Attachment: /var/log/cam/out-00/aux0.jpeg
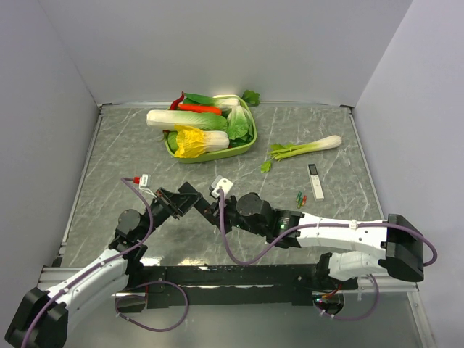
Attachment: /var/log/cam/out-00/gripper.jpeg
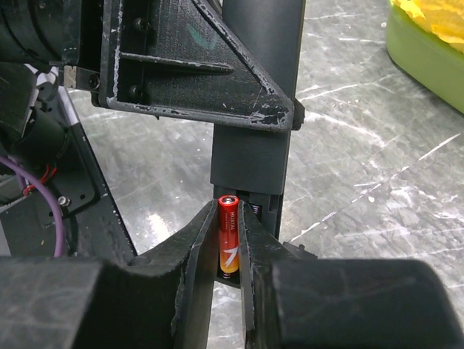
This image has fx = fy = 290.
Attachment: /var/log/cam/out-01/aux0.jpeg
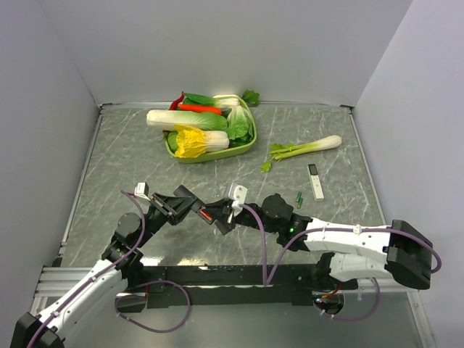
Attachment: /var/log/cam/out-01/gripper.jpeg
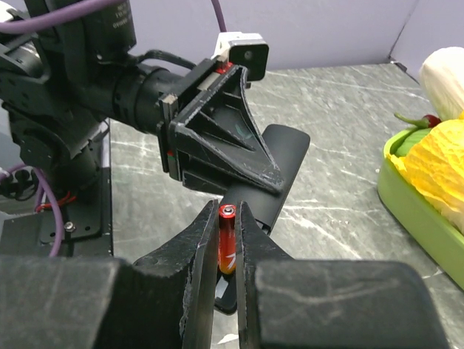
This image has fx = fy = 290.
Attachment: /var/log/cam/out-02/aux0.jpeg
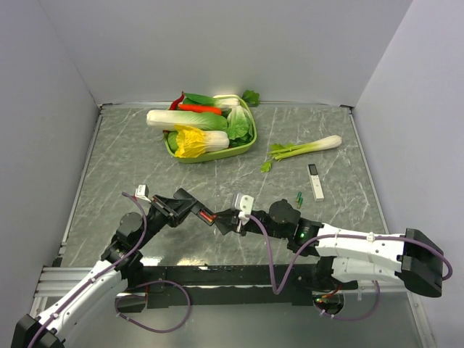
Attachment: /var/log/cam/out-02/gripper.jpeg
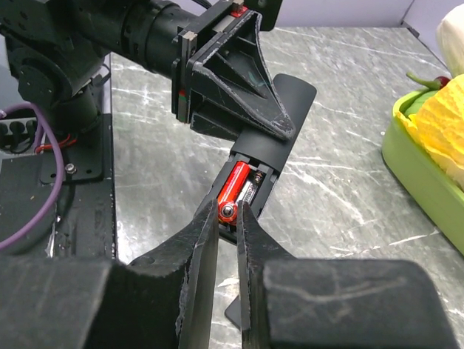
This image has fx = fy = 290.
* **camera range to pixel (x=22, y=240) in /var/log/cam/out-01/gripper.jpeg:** 35.8 cm
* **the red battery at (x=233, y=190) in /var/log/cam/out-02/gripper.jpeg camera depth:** 17.9 cm
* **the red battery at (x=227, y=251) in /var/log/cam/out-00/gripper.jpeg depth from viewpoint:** 14.7 cm
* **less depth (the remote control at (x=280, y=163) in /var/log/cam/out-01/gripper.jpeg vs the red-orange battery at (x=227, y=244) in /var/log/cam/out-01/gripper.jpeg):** the red-orange battery
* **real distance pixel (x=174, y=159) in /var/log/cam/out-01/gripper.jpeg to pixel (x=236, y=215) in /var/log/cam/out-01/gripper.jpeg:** 11.0 cm
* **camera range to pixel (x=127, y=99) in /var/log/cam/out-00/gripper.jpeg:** 13.5 cm
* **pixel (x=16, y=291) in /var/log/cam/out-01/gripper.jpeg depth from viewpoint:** 3.3 cm
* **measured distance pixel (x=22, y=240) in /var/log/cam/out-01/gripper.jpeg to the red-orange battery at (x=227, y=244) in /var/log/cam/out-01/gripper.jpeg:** 33.5 cm
